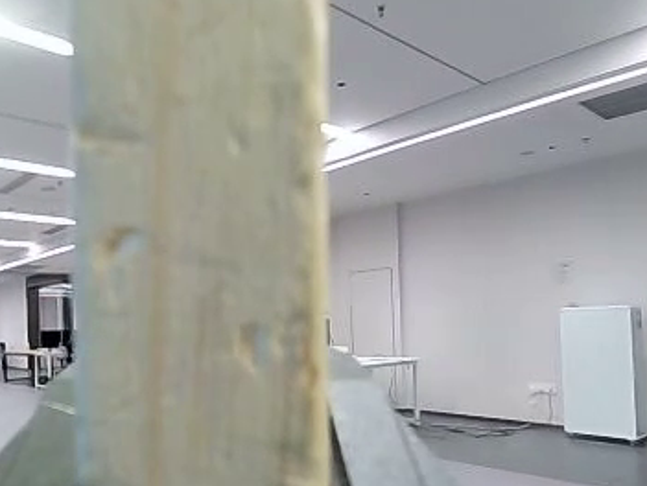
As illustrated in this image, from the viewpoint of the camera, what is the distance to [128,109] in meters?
0.056

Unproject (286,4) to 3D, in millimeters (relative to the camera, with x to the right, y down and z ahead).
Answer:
(-4, -24, 61)

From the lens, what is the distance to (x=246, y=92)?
0.059 meters

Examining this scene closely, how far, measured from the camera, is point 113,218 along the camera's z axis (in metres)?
0.055

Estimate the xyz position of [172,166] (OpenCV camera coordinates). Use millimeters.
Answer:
(-15, -8, 57)

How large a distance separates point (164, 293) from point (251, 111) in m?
0.021

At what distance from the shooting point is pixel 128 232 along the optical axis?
55 mm

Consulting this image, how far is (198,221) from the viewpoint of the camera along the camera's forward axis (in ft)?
0.185

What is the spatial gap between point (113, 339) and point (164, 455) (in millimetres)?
13

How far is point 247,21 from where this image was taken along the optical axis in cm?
6.0

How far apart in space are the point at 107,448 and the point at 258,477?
1.6 centimetres

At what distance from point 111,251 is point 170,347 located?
1.2 cm

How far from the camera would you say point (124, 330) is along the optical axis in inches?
2.11

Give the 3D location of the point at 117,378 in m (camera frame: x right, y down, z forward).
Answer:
(-0.021, 0.014, 0.053)

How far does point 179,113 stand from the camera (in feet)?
0.188

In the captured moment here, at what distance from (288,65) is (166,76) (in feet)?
0.041

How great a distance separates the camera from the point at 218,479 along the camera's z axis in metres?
0.054
